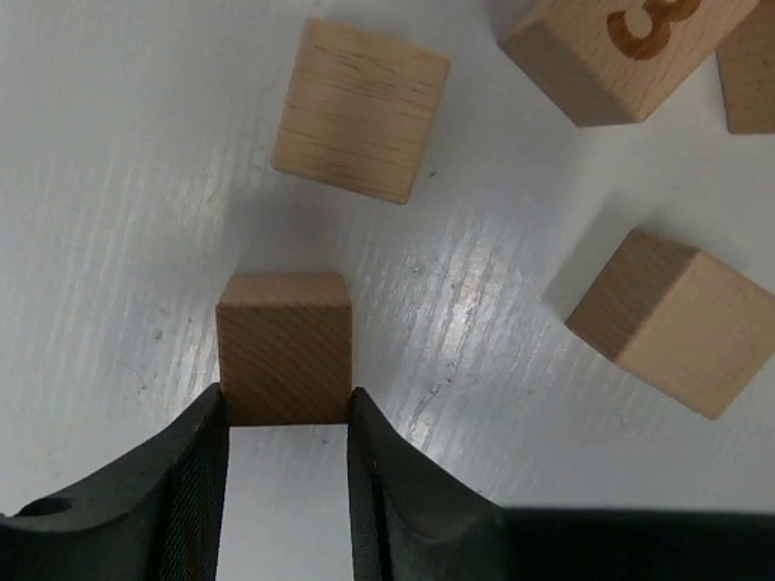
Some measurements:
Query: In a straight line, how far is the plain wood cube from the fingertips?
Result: 2.6cm
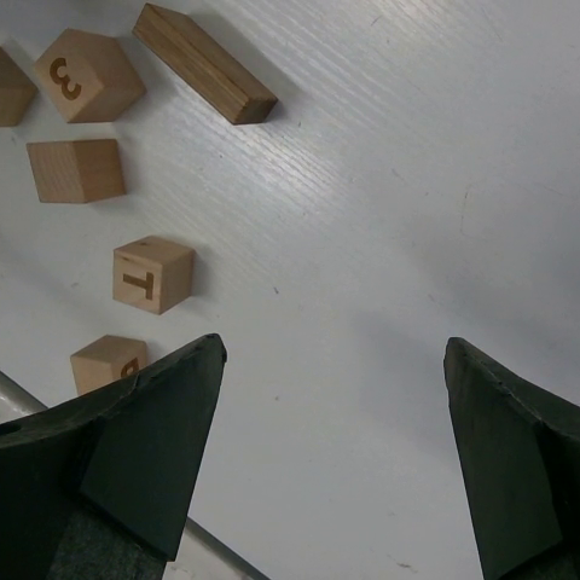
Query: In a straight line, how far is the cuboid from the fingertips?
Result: 13.3cm
